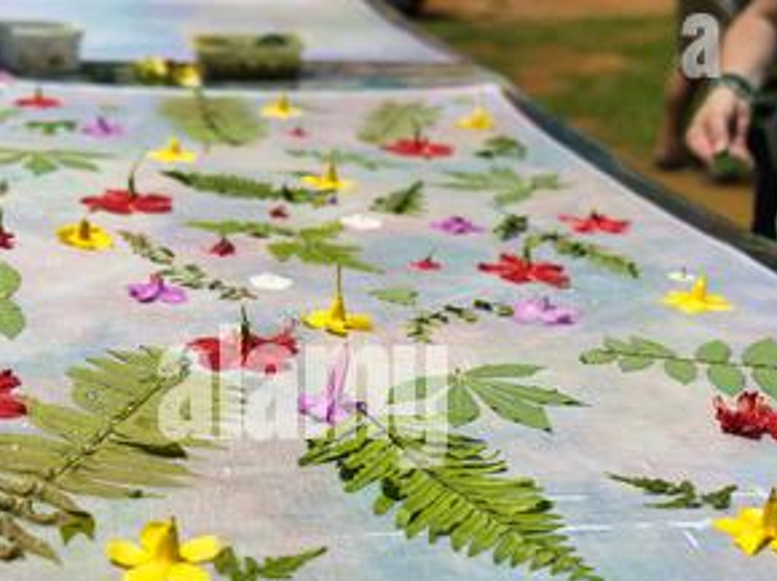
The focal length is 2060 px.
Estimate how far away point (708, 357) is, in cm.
159.9
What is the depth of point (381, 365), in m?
1.560
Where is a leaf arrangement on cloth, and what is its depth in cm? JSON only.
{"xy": [65, 467], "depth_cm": 135.8}
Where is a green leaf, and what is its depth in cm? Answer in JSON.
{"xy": [451, 496], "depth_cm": 134.4}
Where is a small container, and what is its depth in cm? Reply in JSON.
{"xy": [36, 46], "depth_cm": 266.5}
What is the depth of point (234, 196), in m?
2.054
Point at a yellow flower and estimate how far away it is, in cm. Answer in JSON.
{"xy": [164, 558], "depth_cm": 124.2}
